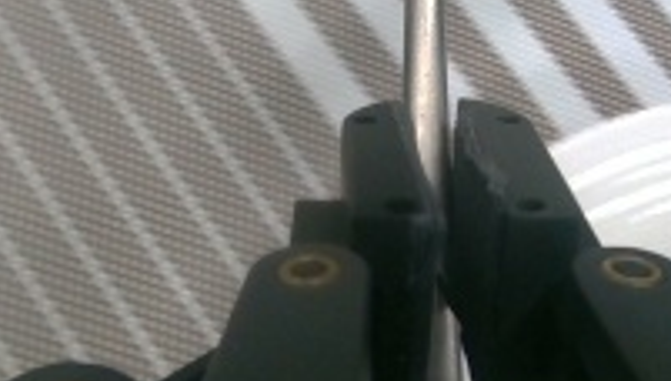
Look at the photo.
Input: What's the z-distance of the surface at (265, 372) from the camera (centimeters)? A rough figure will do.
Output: 7 centimeters
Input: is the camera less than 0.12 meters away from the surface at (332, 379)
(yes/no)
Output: yes
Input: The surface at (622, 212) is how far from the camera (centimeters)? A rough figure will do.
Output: 14 centimeters
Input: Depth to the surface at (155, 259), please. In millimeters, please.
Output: 165 millimeters
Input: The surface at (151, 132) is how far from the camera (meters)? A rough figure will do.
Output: 0.17 meters
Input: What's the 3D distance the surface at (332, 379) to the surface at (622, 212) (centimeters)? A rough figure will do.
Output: 9 centimeters
